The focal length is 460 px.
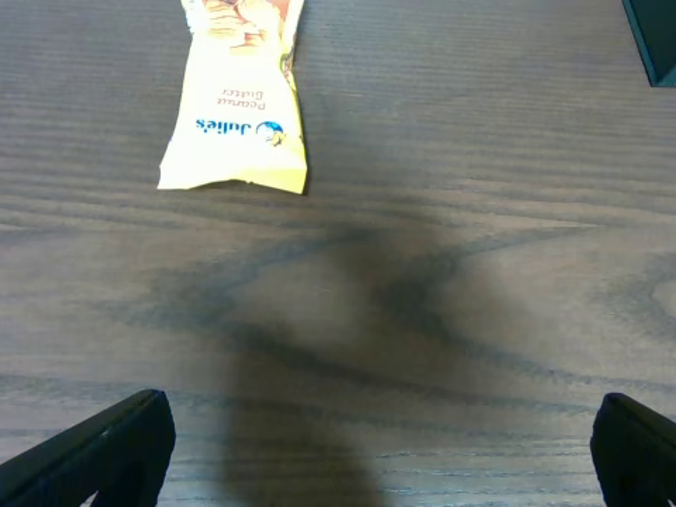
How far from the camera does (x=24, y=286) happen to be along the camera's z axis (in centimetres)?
20.9

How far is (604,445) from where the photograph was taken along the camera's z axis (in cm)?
8.6

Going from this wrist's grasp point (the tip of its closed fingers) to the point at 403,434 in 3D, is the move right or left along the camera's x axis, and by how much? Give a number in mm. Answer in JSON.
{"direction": "right", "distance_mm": 19}

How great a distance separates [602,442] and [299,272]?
14.5 cm

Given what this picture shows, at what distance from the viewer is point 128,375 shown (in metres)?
0.195

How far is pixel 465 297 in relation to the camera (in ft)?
0.671

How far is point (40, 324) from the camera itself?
203mm

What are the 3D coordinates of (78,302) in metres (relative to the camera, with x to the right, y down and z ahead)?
(-0.111, 0.021, 0.207)

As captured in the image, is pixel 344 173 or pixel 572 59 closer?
pixel 344 173

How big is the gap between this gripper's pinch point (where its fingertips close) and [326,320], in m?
0.108

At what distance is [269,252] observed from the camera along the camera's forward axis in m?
0.214

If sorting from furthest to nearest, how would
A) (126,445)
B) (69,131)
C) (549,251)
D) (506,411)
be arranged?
(69,131) → (549,251) → (506,411) → (126,445)

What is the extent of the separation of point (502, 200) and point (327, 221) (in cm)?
8.7

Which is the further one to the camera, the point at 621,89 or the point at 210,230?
the point at 621,89

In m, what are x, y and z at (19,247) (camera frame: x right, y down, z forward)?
(-0.141, -0.003, 0.216)

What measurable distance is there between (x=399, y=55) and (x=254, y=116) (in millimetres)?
95

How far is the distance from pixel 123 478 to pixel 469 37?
0.874 ft

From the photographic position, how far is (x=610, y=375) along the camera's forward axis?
0.626ft

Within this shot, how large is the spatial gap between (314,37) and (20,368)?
0.214 meters

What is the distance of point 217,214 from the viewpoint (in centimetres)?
22.1

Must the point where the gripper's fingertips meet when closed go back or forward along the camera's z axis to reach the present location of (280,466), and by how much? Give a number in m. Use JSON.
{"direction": "forward", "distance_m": 0.087}

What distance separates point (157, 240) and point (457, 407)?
15.2cm

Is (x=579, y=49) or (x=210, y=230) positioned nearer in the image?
(x=210, y=230)

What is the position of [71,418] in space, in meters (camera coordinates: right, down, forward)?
(-0.105, 0.066, 0.190)

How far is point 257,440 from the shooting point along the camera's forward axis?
18.6 centimetres

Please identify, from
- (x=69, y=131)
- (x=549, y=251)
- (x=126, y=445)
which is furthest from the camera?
(x=69, y=131)

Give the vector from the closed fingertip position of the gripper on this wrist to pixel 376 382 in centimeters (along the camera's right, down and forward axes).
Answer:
(0.9, 2.0, 9.8)
